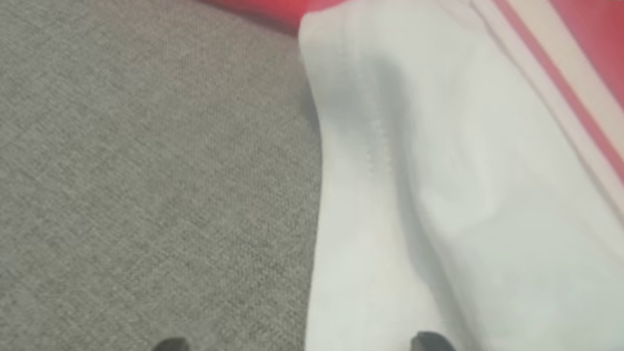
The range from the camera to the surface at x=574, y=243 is 9.6 cm.
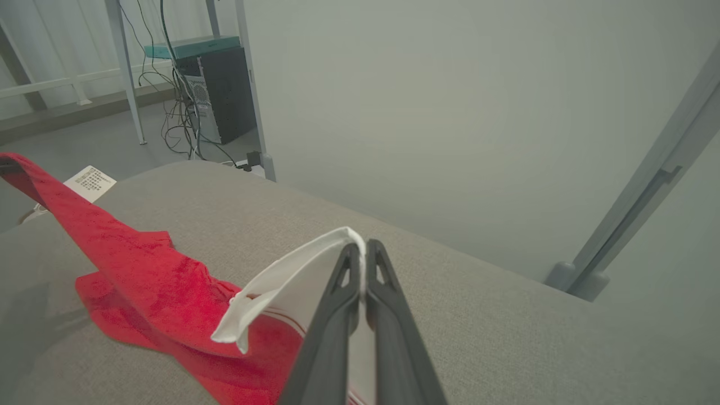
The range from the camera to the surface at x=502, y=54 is 50.2 cm.
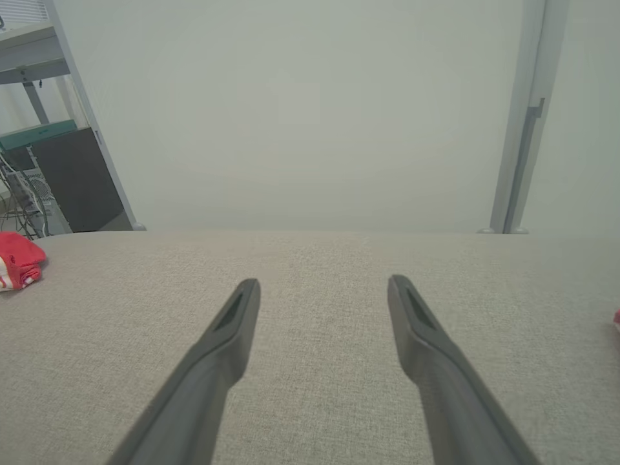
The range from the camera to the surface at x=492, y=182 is 65.8 cm.
